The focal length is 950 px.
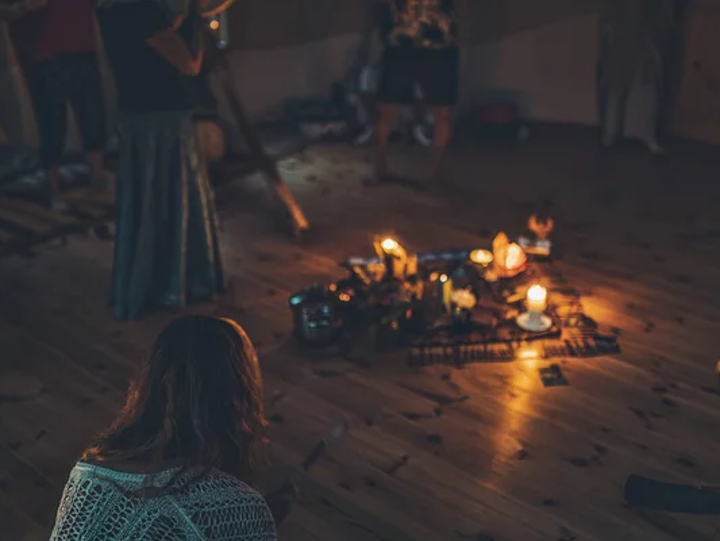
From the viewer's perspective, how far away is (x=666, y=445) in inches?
163

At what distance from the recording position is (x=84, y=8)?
691 cm

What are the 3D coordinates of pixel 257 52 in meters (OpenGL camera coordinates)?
(-0.94, 2.01, -8.72)

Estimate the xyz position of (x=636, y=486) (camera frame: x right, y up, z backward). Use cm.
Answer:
(111, -86, -378)

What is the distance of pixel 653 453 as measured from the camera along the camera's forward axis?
4.08 meters

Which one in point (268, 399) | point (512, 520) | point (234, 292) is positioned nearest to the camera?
point (512, 520)

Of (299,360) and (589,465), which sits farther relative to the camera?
(299,360)

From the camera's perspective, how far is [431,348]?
493cm

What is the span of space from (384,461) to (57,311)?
237 centimetres

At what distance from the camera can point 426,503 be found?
12.5 ft

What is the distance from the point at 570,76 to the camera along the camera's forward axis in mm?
8623

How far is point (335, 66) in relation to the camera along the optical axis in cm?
896

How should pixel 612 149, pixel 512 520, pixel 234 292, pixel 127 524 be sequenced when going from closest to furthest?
pixel 127 524
pixel 512 520
pixel 234 292
pixel 612 149

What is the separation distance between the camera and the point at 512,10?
8.66 meters

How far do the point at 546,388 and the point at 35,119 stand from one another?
4539mm

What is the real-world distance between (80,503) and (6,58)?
6.10m

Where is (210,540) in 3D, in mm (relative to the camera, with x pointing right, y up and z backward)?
(-351, -632, -2224)

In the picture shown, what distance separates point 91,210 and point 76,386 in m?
2.51

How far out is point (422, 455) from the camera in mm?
4106

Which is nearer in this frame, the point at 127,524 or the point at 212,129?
the point at 127,524

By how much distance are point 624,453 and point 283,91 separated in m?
5.78

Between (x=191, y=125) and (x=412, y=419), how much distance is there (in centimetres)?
206

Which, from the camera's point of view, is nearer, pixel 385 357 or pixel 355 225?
pixel 385 357
